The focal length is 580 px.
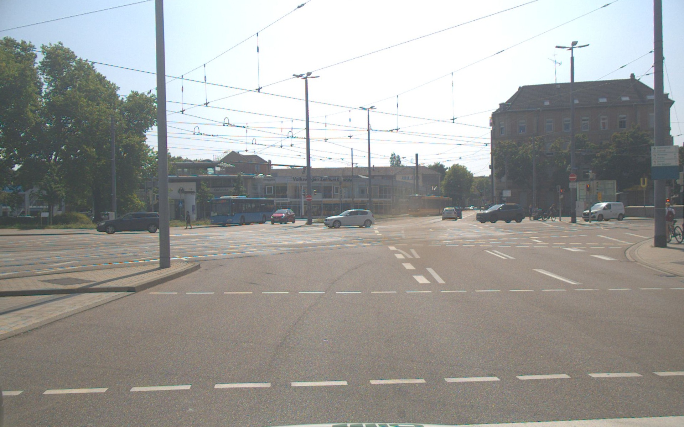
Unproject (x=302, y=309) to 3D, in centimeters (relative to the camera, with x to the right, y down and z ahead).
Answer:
(-70, 148, 893)

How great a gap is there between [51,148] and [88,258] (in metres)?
50.3

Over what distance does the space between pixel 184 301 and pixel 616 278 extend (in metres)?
9.67

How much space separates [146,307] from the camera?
9048 millimetres

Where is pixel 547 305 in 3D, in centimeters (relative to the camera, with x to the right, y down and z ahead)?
(332, 151, 955)

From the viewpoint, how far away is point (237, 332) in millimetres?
7226

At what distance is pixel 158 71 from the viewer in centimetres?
1406

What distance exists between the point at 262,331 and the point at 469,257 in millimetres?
12191

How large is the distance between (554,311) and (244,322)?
4789mm

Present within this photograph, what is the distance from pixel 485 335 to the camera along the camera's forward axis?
721 centimetres

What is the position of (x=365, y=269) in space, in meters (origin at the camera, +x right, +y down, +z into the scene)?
(0.48, 1.51, 15.33)

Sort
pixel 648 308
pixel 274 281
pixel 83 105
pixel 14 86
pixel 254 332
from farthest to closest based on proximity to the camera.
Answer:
pixel 83 105 > pixel 14 86 > pixel 274 281 > pixel 648 308 > pixel 254 332

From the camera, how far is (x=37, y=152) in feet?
208

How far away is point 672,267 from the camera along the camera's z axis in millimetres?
15766

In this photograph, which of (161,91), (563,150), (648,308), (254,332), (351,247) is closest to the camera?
(254,332)

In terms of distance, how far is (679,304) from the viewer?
32.1 feet

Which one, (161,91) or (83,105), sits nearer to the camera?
(161,91)

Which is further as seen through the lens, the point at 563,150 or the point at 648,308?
the point at 563,150

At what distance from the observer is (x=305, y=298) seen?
409 inches

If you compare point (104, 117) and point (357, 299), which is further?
point (104, 117)

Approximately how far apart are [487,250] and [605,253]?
4027 millimetres

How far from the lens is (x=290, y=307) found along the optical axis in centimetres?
912

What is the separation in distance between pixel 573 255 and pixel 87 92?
218 ft
